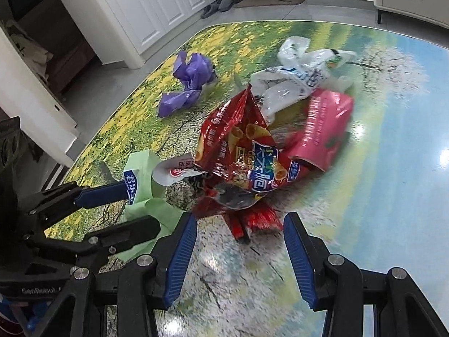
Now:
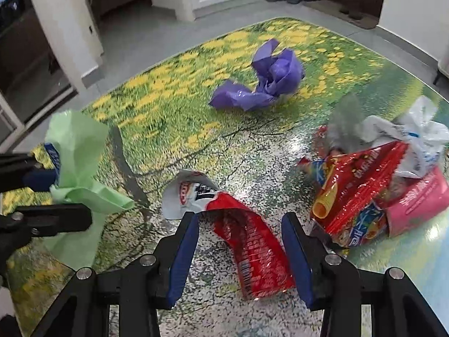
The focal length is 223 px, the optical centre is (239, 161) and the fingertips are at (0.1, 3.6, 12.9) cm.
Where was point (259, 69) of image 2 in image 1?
[180, 76]
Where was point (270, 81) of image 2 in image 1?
[190, 80]
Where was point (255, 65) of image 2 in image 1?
[176, 75]
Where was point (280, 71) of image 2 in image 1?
[192, 70]
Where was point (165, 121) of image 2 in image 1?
[133, 142]
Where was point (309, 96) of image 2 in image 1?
[229, 79]
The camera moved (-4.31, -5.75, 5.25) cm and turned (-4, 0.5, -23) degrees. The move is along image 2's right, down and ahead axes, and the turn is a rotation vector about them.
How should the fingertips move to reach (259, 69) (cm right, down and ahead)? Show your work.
In image 1: (180, 76)
Lens distortion: too large to triangulate
Depth ≈ 19.0 cm
Right of the camera ≈ 1.8 cm
Down from the camera ≈ -8.4 cm
Offset = (right, down, depth) - fingertips = (1.8, -8.4, 19.0) - (0.1, 3.6, 12.9) = (1.7, -12.0, 6.1) cm
Between the fingers? no
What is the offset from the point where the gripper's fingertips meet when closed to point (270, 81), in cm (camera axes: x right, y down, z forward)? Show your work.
In image 1: (190, 80)
Lens distortion: too large to triangulate
Depth ≈ 19.3 cm
Right of the camera ≈ 2.9 cm
Down from the camera ≈ -7.3 cm
Offset = (right, down, depth) - fingertips = (2.9, -7.3, 19.3) - (0.1, 3.6, 12.9) = (2.8, -10.9, 6.4) cm
Between the fingers? no
